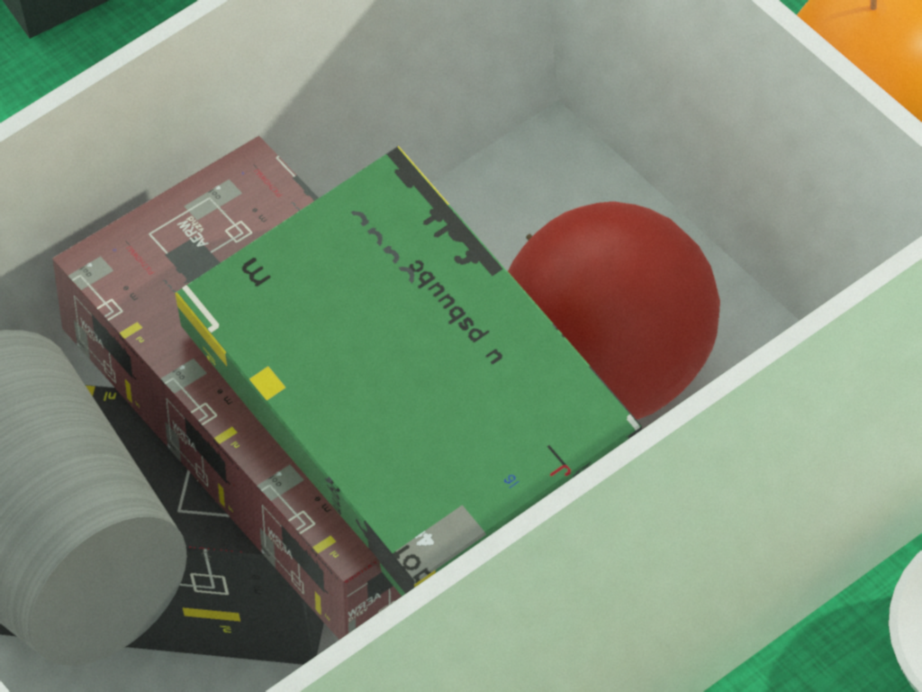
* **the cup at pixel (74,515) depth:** 1.29 meters
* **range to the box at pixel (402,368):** 1.34 meters
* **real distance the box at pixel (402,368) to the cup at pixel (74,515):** 0.13 meters
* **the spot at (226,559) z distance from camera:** 1.38 meters
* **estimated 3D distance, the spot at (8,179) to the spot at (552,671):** 0.27 meters
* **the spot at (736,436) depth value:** 1.31 meters
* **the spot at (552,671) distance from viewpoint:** 1.33 meters
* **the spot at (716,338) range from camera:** 1.51 meters
